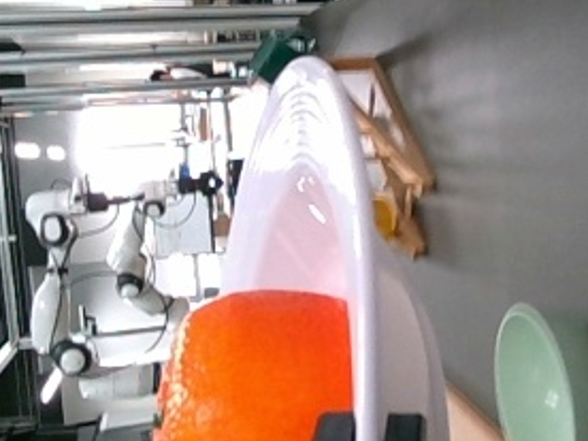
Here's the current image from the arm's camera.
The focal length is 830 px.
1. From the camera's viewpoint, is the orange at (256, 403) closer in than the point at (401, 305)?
Nope.
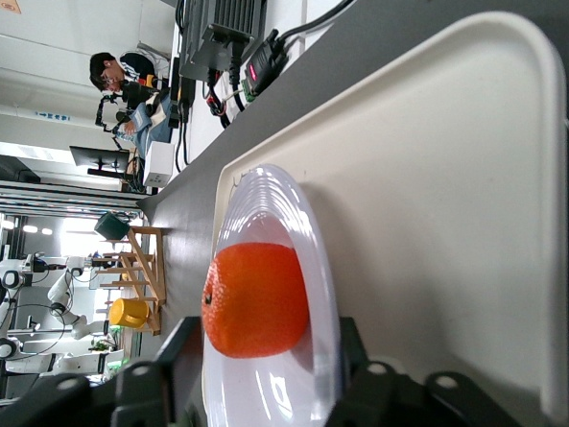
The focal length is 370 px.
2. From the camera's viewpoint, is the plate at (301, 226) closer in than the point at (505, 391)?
Nope.
